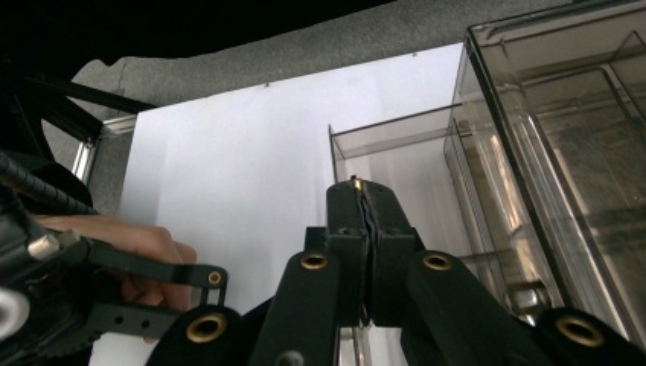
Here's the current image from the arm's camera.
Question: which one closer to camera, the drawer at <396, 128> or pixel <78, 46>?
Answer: the drawer at <396, 128>

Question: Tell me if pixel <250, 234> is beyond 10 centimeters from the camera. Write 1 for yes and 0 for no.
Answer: 1

